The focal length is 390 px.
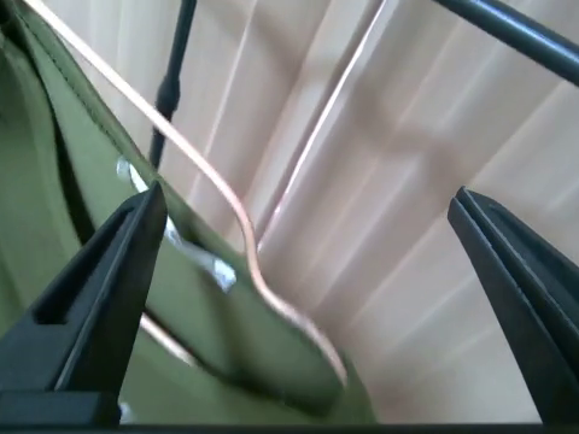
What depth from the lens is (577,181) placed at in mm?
479

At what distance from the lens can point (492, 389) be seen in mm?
687

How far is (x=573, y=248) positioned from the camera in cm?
51.5

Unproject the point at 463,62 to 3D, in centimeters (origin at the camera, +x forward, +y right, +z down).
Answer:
(47.9, 21.2, -18.9)

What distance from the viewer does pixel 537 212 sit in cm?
52.1

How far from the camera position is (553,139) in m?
0.472

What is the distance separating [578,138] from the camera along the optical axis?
1.506ft

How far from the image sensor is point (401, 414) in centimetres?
86.0

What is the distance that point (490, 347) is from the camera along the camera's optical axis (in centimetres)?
65.1

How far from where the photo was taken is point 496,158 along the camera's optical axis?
514 millimetres
